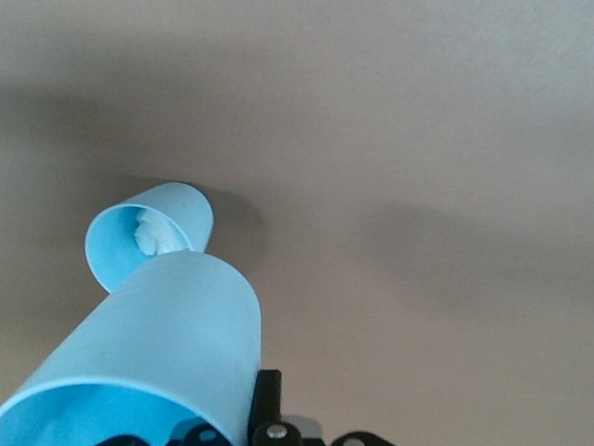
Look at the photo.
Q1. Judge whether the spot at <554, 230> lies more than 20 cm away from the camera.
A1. Yes.

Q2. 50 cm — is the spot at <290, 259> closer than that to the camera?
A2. Yes.

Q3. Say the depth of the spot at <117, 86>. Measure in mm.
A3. ~344 mm.

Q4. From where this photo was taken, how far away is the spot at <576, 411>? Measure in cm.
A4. ~40.9 cm.

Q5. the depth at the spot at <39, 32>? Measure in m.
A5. ~0.334 m.

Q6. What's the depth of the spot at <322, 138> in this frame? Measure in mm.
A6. ~343 mm.

